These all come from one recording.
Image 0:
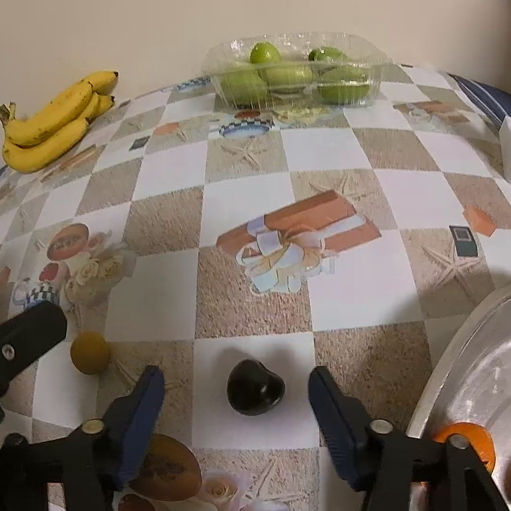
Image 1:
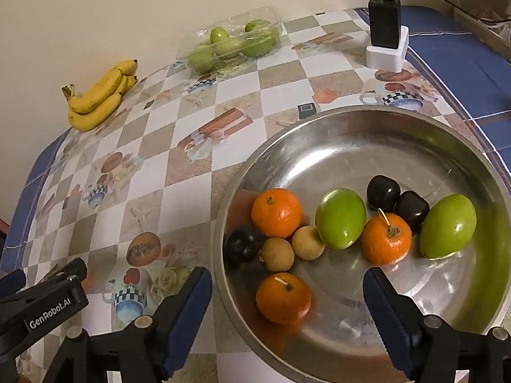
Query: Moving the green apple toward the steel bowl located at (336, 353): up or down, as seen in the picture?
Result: down
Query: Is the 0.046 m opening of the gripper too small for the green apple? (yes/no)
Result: No
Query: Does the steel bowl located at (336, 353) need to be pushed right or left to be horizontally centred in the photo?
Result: left
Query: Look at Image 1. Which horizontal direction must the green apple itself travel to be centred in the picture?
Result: left
